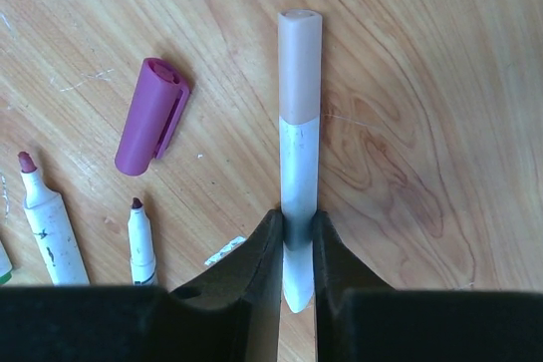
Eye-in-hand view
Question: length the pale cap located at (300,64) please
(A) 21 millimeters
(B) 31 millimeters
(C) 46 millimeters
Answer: (B) 31 millimeters

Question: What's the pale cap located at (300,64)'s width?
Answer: 12 millimeters

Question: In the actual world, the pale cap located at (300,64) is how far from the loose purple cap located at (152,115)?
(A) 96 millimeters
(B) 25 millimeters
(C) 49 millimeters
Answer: (C) 49 millimeters

